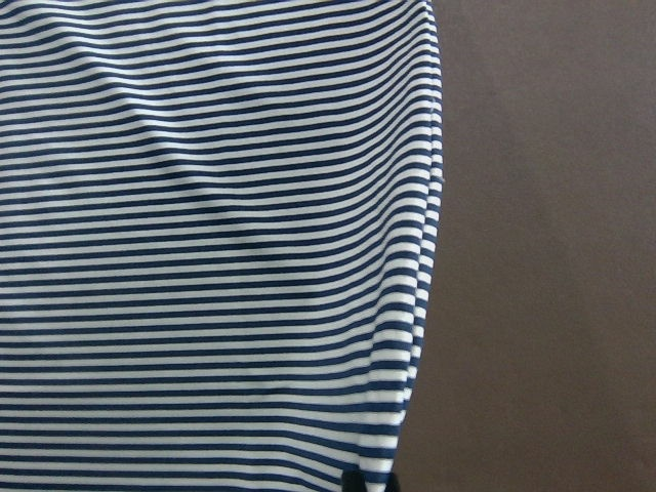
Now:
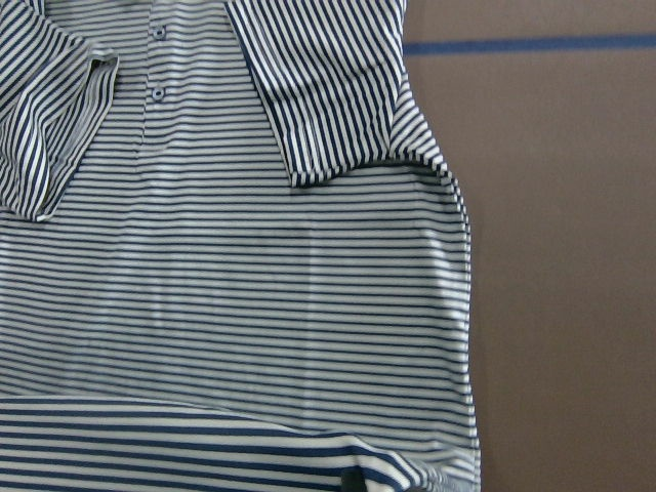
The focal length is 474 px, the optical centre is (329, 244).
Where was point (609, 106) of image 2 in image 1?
out of view
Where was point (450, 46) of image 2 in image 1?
out of view
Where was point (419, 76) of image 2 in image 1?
out of view
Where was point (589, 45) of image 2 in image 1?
out of view
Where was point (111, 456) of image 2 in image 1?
out of view
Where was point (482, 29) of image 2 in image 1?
out of view
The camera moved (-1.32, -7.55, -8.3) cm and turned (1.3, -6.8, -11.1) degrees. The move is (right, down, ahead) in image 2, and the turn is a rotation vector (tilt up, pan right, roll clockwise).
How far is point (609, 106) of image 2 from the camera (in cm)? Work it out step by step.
Match in image 1: out of view, so can't triangulate
Estimated depth: about 31.0 cm
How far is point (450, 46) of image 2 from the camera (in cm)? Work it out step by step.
Match in image 1: out of view, so can't triangulate
Estimated depth: about 33.9 cm
